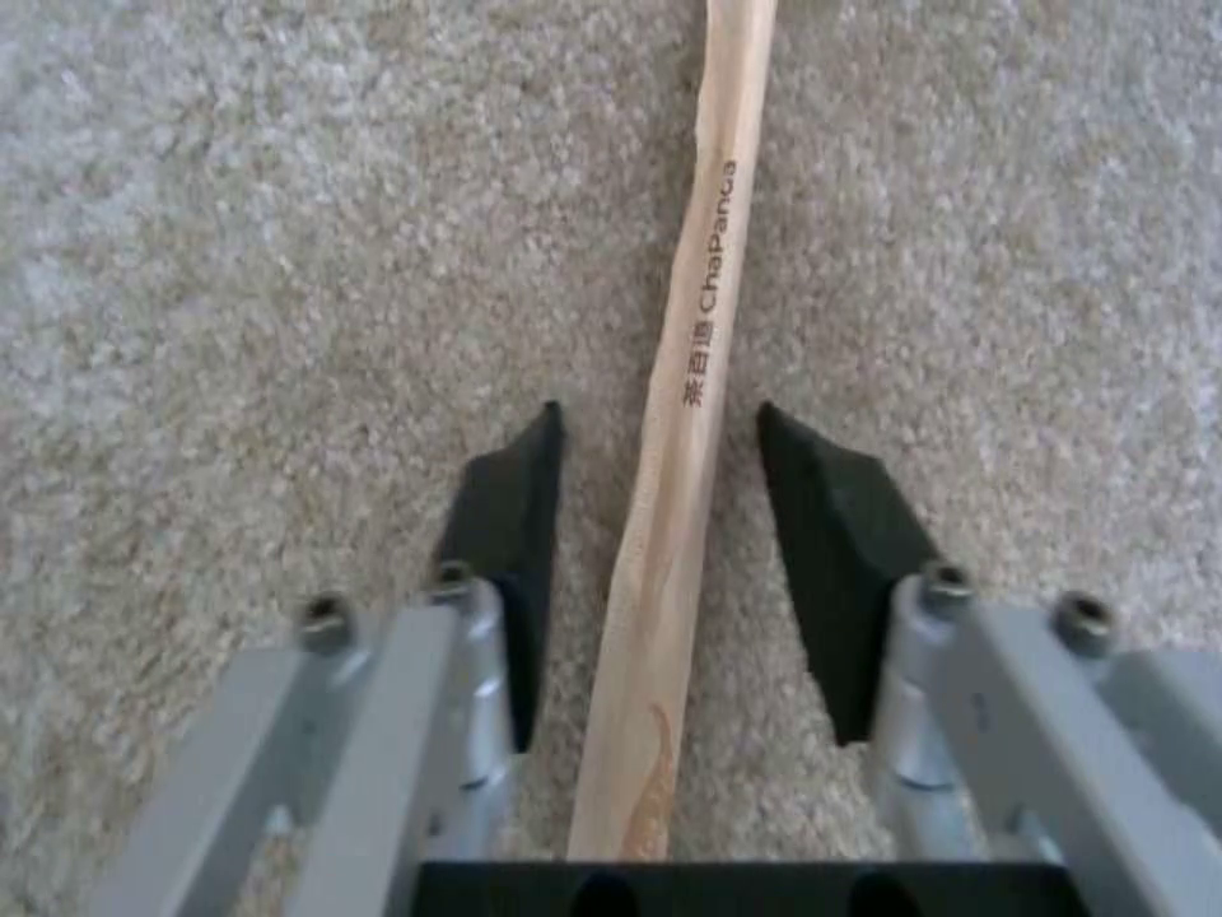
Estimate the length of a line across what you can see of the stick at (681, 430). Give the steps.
Actual size ≈ 1.6 cm
Edges: (642, 425), (718, 435)
Size in the image = √((718 - 642)² + (435 - 425)²) = 77 px
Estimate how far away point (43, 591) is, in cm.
12.1
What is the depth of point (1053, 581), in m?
0.14
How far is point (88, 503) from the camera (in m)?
0.12
